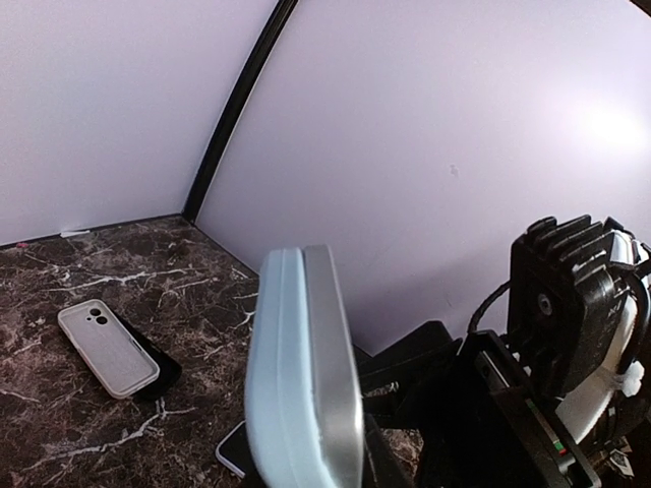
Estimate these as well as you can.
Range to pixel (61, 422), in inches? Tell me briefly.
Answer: The distance between the lens and pixel (61, 422) is 10.6 in.
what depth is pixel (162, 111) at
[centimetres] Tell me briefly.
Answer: From the viewpoint of this photo, pixel (162, 111) is 60.8 cm away.
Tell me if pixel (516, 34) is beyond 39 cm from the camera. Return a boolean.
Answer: True
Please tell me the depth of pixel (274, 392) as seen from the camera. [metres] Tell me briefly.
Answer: Pixel (274, 392) lies at roughly 0.052 m from the camera.
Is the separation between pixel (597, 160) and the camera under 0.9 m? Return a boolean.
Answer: True
